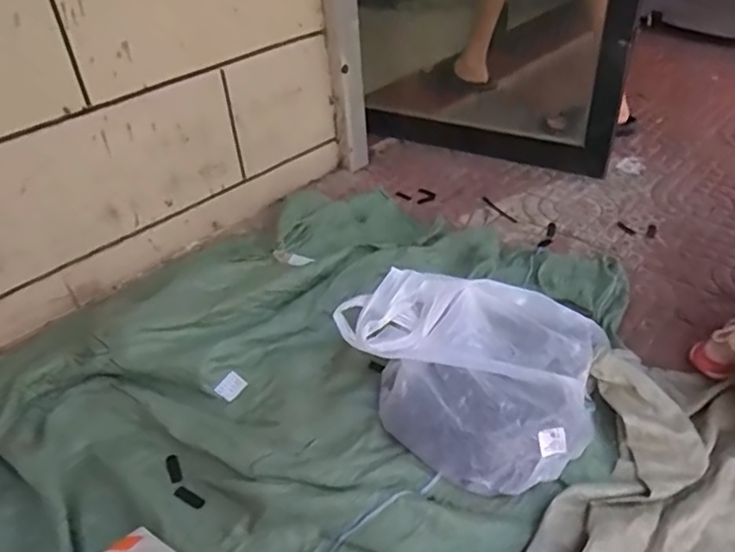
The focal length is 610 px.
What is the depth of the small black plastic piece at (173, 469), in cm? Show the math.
Edges: (169, 455), (177, 482)
True span: about 4.8 cm
Span in the image = sqrt((177 - 169)^2 + (482 - 455)^2) = 28 px
Distance from the camera = focal length * true span / span in the image = 610 * 4.8 / 28 = 104.6 cm
